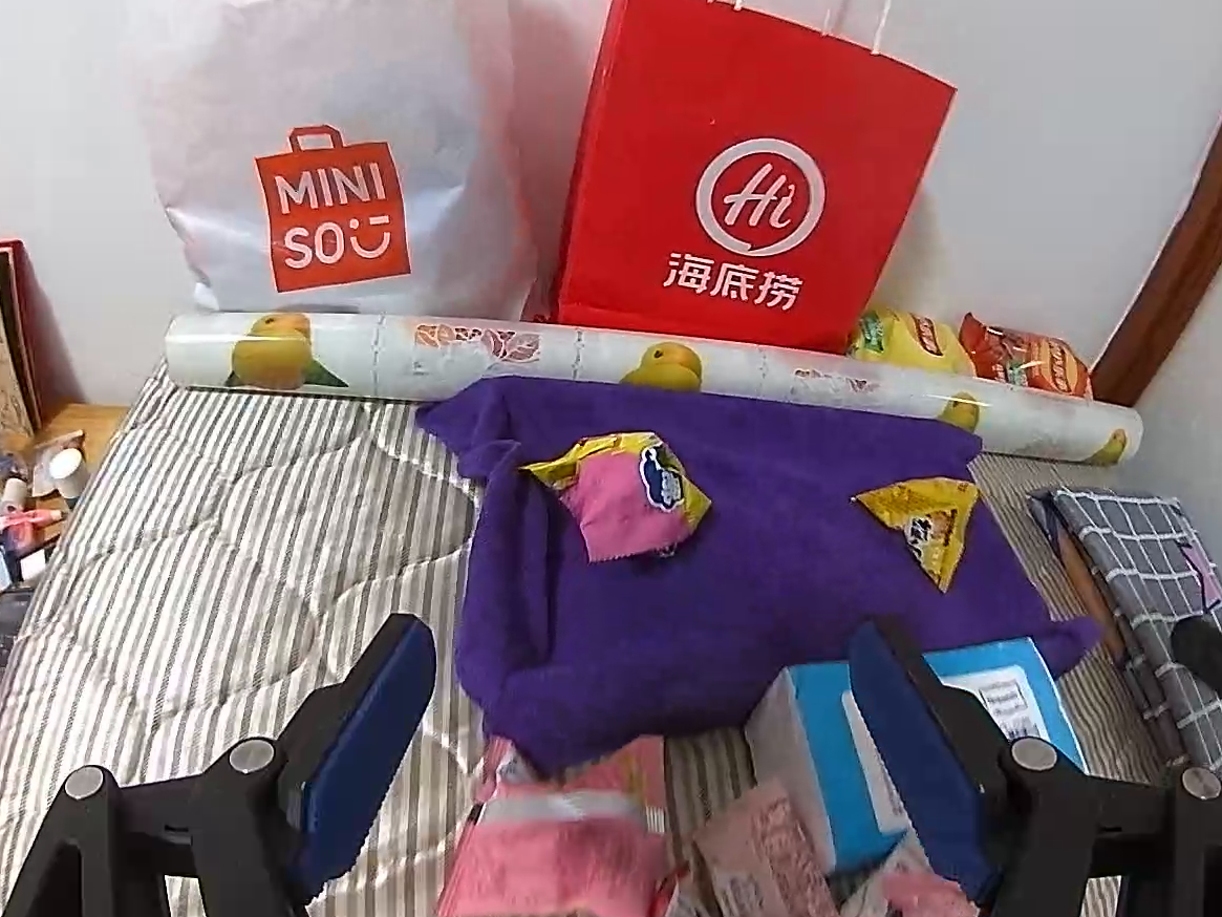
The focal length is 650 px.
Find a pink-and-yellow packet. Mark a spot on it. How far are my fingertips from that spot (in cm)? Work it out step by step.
Where the fingertips would meet: at (641, 619), depth ≈ 13.1 cm
Pink-and-yellow packet: at (630, 496), depth ≈ 29.4 cm
Forward = object depth - fingertip depth = 29.4 - 13.1 = 16.3 cm
Right of the fingertips ≈ -0.5 cm
Down from the fingertips ≈ -1.4 cm
Distance = √(forward² + right² + down²) = √(16.3² + (-0.5)² + (-1.4)²) = 16.4 cm
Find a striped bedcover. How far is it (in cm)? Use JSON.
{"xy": [216, 564], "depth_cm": 27.7}
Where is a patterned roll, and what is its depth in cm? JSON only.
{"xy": [552, 360], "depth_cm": 38.4}
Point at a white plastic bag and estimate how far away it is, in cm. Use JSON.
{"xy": [331, 103], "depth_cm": 27.7}
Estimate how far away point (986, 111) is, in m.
0.457
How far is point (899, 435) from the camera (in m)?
0.448
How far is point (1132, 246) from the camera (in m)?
0.563
